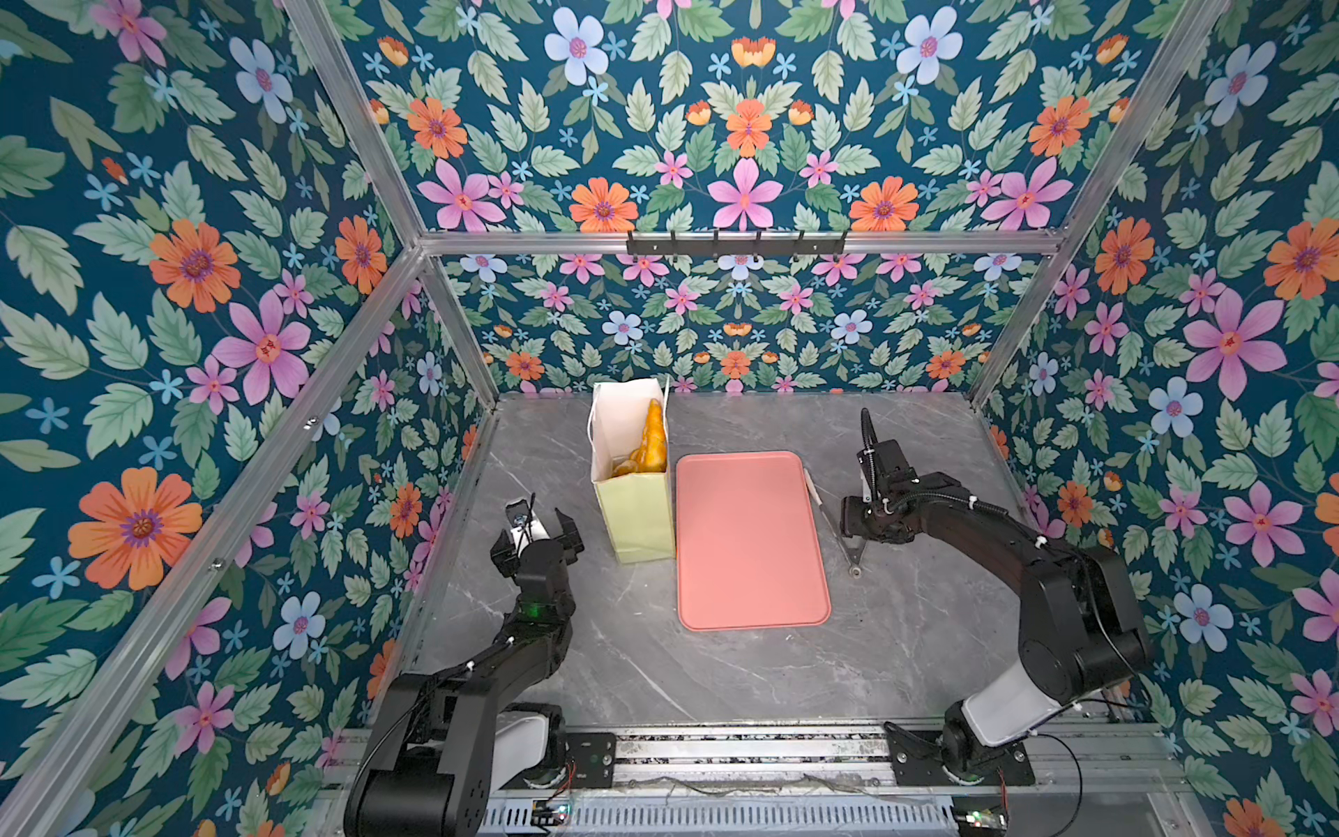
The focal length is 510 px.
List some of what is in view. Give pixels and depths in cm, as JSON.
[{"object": "long braided bread", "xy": [651, 455], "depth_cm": 89.2}, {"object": "white and green paper bag", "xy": [637, 509], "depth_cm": 83.4}, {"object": "black hook rail", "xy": [672, 247], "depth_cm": 93.7}, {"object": "pink silicone tray", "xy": [750, 550], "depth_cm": 97.2}]
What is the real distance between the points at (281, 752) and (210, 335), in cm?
54.6
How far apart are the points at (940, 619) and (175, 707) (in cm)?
103.9
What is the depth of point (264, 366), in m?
0.657
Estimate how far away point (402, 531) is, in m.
0.949
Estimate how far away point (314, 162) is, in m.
0.732
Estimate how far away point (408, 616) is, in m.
0.954
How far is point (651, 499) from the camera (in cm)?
79.5
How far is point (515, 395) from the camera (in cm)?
127.4
